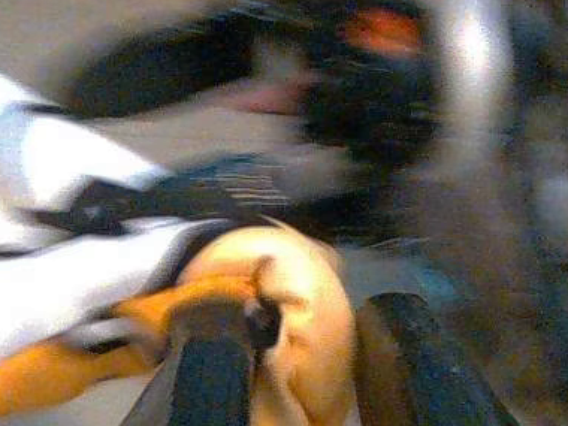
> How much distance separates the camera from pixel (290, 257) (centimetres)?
9.9
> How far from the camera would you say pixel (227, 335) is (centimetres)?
8.3
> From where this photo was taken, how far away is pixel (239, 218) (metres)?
0.110
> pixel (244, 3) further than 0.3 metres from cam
nope
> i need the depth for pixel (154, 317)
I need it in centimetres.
10.2
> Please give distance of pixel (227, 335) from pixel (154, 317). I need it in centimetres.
2.3
